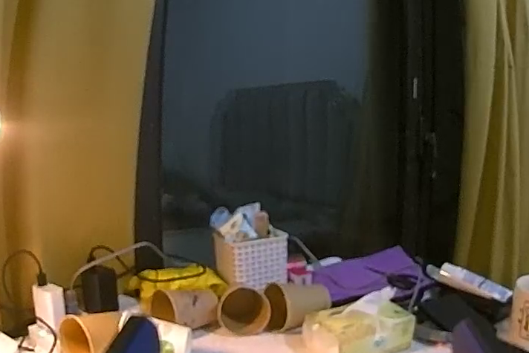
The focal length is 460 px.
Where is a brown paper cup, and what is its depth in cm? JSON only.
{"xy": [245, 310], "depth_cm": 65.3}
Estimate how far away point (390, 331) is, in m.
0.548
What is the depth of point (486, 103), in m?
1.154
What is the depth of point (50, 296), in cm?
51.4
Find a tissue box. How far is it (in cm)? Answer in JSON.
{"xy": [340, 337], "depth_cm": 51.9}
